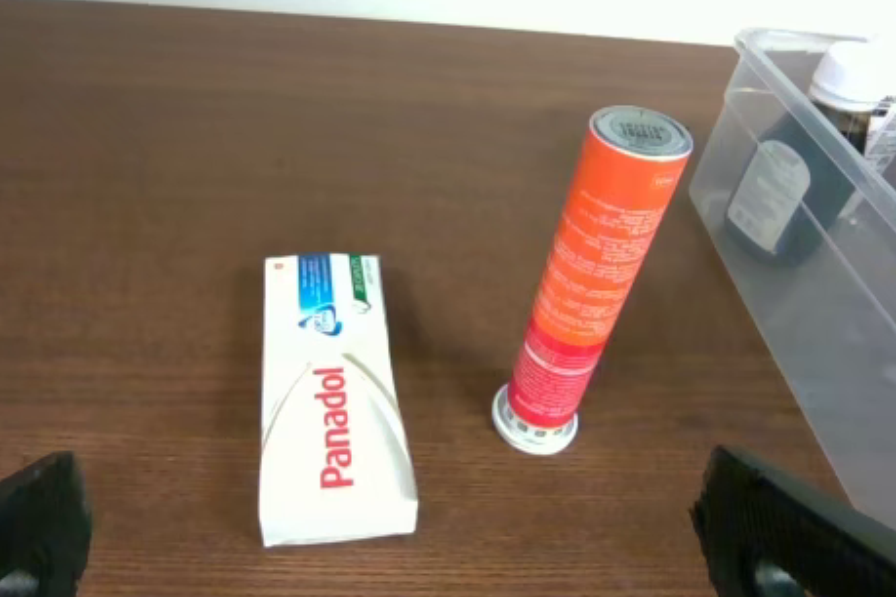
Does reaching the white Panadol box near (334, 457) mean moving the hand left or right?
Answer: I'd say left.
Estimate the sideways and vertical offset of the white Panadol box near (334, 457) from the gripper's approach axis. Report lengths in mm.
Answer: It's 21 millimetres left and 79 millimetres down in the gripper's frame.
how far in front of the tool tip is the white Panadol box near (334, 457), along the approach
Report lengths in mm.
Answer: Around 90 millimetres forward.
